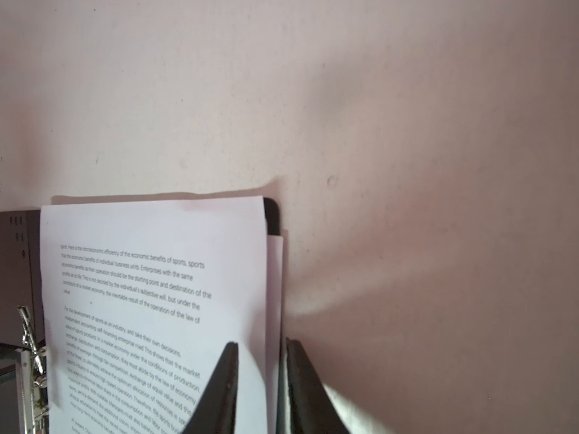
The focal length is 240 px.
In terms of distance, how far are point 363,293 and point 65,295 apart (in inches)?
8.66

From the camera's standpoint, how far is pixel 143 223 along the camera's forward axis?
0.430 ft

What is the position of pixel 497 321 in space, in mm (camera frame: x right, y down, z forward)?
(58, 27, 76)

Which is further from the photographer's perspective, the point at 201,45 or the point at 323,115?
the point at 201,45

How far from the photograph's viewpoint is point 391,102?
83mm

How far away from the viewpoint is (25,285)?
206 mm

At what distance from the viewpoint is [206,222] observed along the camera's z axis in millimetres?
114

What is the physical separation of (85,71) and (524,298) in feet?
0.816

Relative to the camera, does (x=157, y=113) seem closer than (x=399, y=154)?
No

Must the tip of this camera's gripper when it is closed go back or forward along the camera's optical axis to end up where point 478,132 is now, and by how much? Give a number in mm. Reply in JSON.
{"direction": "back", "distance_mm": 18}

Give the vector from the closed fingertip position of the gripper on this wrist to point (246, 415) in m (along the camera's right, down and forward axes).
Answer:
(-0.007, 0.035, 0.016)

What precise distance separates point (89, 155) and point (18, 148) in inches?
5.29

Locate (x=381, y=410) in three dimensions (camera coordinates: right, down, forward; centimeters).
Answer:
(3.1, 6.2, 8.9)

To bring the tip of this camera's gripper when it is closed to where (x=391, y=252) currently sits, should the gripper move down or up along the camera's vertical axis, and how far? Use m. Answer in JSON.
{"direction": "up", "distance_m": 0.039}

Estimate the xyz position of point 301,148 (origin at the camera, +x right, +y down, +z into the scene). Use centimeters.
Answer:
(0.4, -2.5, 9.5)

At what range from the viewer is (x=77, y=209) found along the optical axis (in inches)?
6.29

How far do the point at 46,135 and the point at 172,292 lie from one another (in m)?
0.183

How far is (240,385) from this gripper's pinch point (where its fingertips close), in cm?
3.1

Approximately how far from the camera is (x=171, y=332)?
0.413 feet

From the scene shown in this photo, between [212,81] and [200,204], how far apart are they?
0.055m

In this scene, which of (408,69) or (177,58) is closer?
(408,69)

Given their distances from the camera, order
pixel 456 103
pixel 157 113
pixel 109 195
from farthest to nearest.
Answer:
1. pixel 109 195
2. pixel 157 113
3. pixel 456 103

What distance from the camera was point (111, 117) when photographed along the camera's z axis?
0.467 ft

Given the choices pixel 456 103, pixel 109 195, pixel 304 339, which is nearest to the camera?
pixel 456 103

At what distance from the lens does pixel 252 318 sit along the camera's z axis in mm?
107

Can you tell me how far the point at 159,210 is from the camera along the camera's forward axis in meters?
0.125
